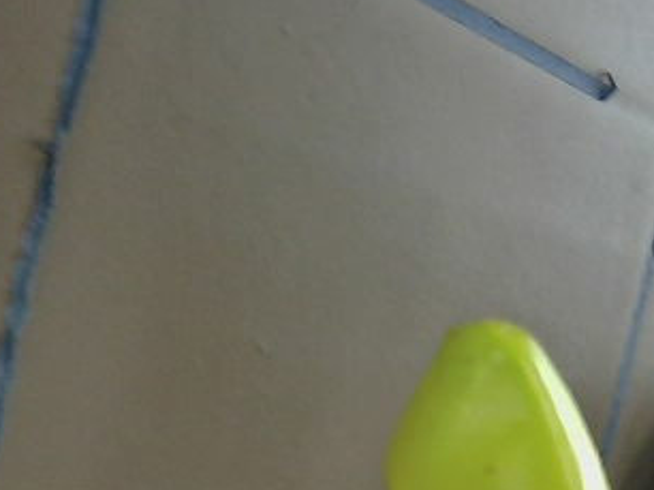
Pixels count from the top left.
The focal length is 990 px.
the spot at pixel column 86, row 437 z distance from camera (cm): 35.9
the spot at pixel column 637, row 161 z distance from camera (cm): 56.7
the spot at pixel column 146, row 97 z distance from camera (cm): 34.8
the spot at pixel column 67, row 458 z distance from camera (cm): 35.6
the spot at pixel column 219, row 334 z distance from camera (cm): 39.0
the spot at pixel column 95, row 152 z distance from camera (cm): 34.0
